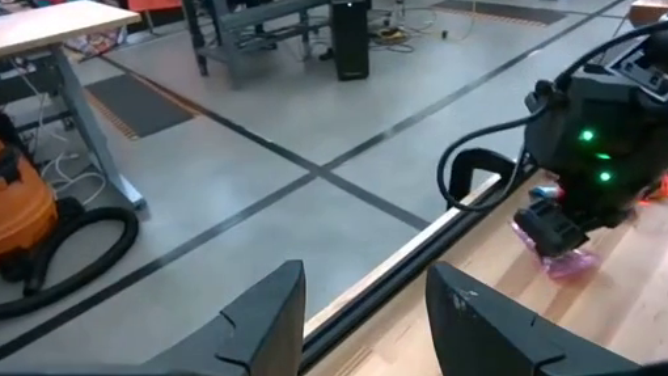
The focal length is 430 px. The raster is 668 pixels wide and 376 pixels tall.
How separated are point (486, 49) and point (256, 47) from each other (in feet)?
6.478

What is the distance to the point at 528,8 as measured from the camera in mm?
4626

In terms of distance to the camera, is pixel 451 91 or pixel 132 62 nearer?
pixel 451 91

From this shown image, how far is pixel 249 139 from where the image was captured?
2.719 m

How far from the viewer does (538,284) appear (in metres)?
0.456

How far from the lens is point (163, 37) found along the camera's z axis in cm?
512.3

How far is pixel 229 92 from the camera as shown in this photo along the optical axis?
3.429 meters

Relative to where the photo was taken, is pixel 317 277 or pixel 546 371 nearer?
pixel 546 371

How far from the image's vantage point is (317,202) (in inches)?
82.29

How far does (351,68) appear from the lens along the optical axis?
11.148 ft

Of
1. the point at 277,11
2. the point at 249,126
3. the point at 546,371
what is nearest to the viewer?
the point at 546,371

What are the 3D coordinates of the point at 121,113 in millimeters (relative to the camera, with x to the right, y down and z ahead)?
(-1649, -576, 3291)

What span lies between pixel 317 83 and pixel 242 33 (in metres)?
0.844

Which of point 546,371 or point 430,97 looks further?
point 430,97

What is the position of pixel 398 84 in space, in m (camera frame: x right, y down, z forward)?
(0.486, -0.775, 3.239)

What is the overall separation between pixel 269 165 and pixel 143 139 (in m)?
1.027

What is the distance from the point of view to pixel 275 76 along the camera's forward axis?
143.57 inches

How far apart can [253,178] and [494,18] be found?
340.5 cm

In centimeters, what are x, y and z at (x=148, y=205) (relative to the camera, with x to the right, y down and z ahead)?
(-96.4, 8.9, 219.2)

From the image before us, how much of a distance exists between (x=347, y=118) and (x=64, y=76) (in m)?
1.603

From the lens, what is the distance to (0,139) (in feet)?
5.964

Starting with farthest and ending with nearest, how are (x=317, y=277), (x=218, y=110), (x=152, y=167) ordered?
(x=218, y=110) > (x=152, y=167) > (x=317, y=277)

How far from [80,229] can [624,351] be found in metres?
2.214
